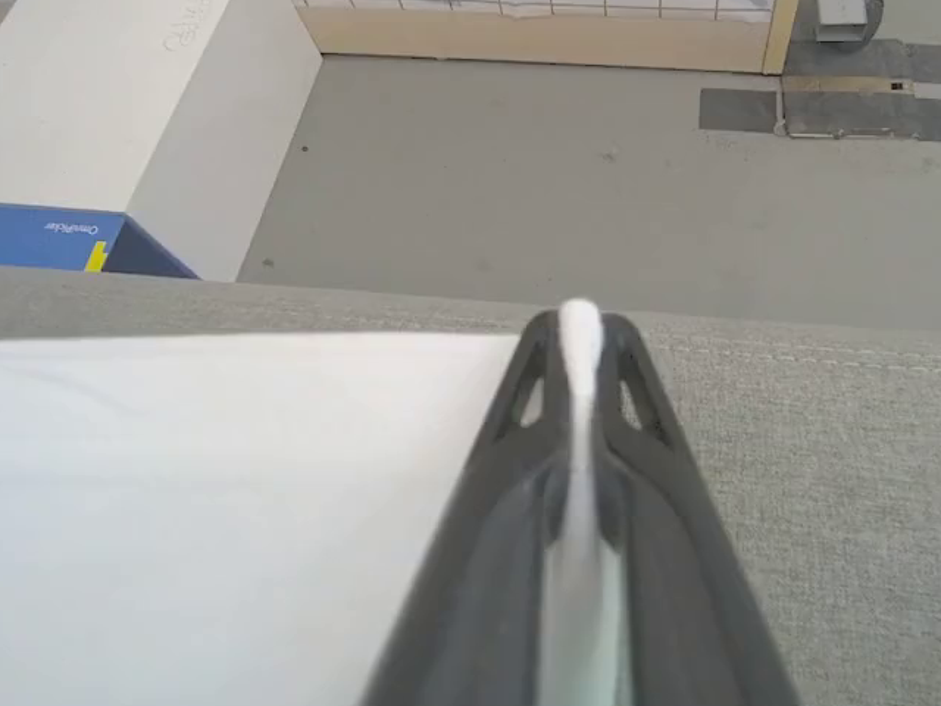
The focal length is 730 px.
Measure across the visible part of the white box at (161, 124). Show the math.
Real size ≈ 27.6 cm
Edges: (1, 22), (269, 193)
Apparent size = √((269 - 1)² + (193 - 22)²) = 318 px
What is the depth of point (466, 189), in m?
0.665
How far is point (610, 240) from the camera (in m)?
0.623
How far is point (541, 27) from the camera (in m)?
0.677
